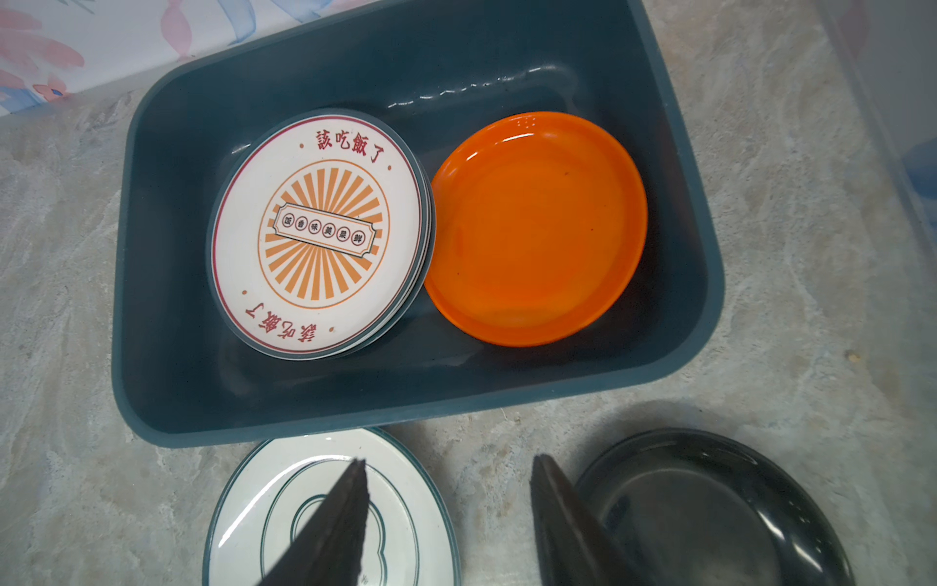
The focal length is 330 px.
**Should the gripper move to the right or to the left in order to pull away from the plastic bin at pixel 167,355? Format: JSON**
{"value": "right"}

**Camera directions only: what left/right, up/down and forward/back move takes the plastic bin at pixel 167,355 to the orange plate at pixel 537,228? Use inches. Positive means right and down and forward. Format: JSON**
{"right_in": 10.3, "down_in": -3.3, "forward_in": -0.1}

